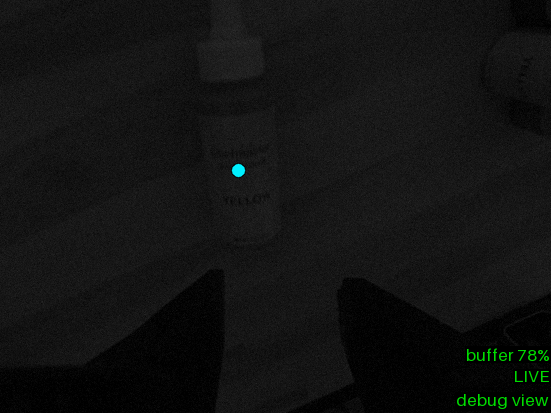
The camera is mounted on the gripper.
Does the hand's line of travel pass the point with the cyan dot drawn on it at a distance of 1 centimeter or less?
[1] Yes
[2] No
2
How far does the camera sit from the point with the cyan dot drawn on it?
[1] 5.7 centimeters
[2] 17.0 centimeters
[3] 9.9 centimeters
2
